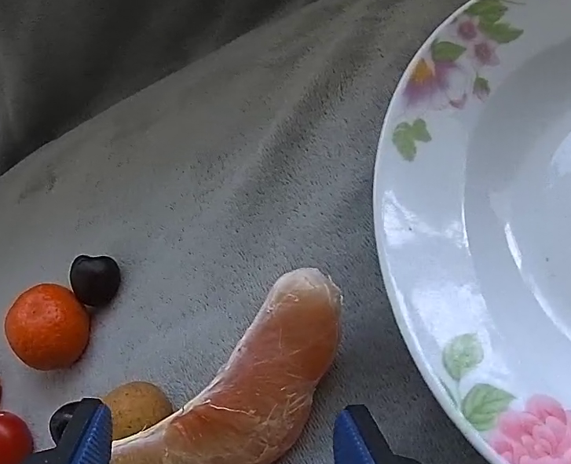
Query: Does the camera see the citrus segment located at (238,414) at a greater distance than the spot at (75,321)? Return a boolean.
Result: false
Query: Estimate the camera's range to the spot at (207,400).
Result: Approximately 13.1 cm.
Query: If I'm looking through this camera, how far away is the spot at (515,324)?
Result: Its depth is about 12.2 cm.
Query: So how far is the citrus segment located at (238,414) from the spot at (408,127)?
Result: Roughly 10.0 cm.
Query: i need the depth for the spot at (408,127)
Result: Maybe 14.5 cm.
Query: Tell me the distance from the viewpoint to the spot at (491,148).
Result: I'd say 14.6 cm.
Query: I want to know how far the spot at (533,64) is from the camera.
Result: I'd say 14.6 cm.
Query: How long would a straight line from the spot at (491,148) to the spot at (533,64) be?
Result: The distance is about 3.8 cm.
